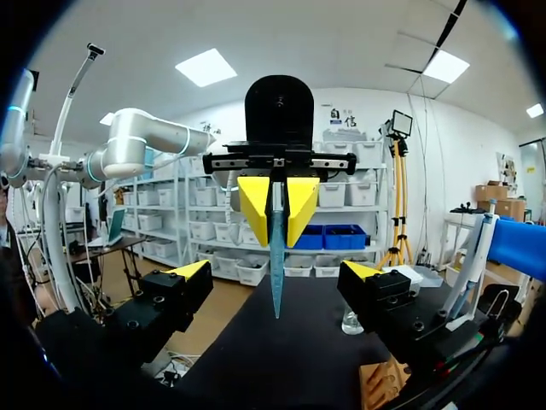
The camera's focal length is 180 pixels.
The real-world distance between the point at <371, 95> and the point at <241, 246> is approximately 2.72 metres.
The camera's distance to the point at <381, 155> comes out to 1.57 metres.
The camera sees the point at <241, 246> at a depth of 1.99 metres.
